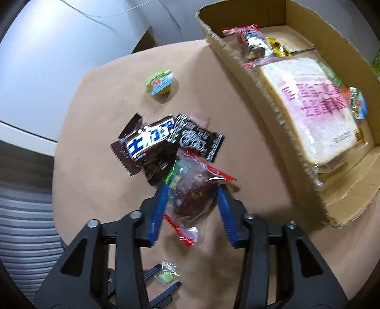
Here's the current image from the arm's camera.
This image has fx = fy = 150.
Could you figure out which of pixel (220,55) and the cardboard box at (261,95) is farther away?

Pixel (220,55)

Is it pixel (78,115) or pixel (303,102) that's farther from the camera?

Pixel (78,115)

distance the cardboard box at (261,95) and pixel (220,55)
[mm]

Roughly 92mm

Estimate how far pixel (303,102) lies from pixel (78,115) in the physical scene. [mm]

Roughly 381mm

